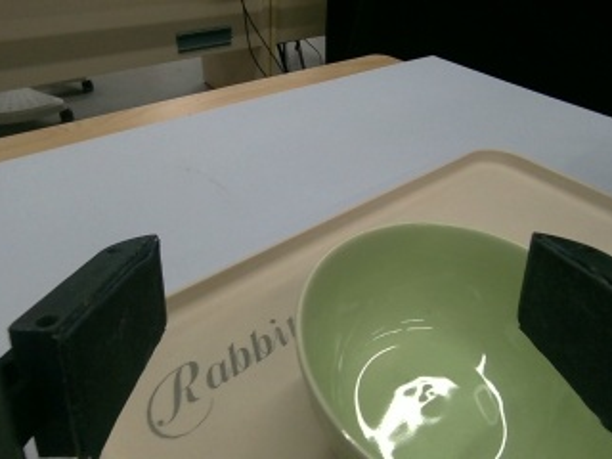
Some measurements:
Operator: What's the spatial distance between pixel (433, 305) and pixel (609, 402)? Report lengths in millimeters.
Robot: 131 millimeters
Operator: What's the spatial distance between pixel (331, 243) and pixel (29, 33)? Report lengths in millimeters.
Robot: 1265 millimeters
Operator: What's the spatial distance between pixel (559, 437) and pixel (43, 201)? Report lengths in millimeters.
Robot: 338 millimeters
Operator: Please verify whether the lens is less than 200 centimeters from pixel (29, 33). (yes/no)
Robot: Yes
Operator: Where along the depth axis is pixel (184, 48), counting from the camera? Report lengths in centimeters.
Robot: 140.9 centimeters
